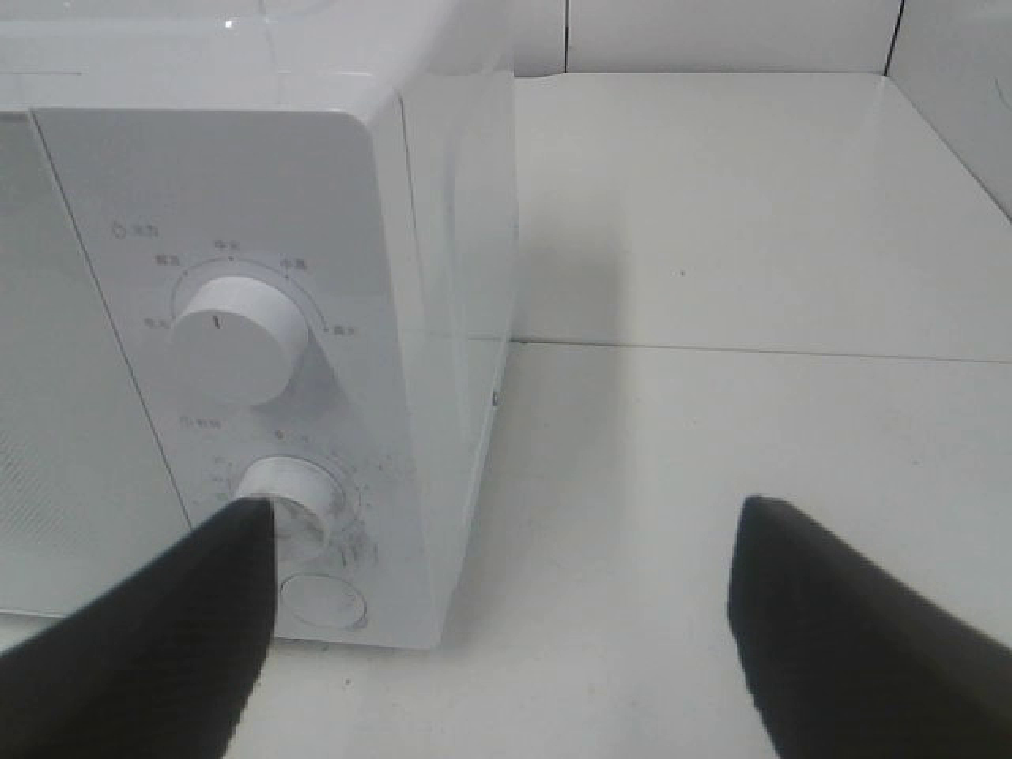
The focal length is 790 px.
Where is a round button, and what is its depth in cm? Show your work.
Position in the image: (241, 336)
Opposite edges: (183, 312), (296, 368)
Size in pixels = sqrt((296 - 183)^2 + (368 - 312)^2) = 126 px
Real size: about 3.5 cm
Distance from the camera = focal length * real size / size in pixels = 790 * 3.5 / 126 = 21.9 cm
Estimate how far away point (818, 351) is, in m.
0.53
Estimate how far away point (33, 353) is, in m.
0.26
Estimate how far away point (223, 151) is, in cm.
21.4
